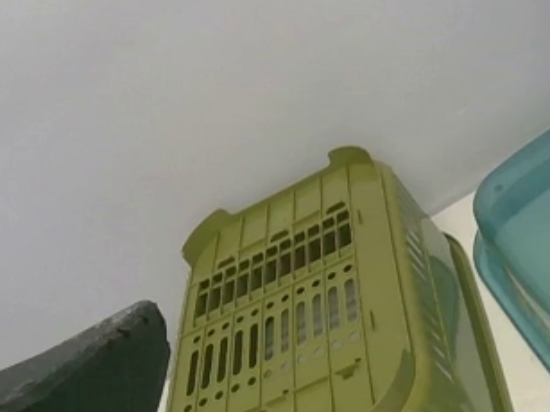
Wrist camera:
1. More than 40 cm between the camera and the spot at pixel 332,172?
Yes.
2. please estimate depth for the spot at pixel 144,154
Answer in cm. Number only.
74.2
3. Tell me how far into the scene the spot at pixel 242,215 sits, measured from the camera. Answer in cm. Number only.
75.2
4. Please tell me the depth of the spot at pixel 262,298 as seen from the camera. Answer in cm. Number only.
63.0
5. Could you work out the distance between the spot at pixel 332,172 and the spot at pixel 144,154 in cm? Number only.
19.4
6. Need to know the nearer one: the spot at pixel 518,403 or the spot at pixel 192,314.
spot at pixel 518,403
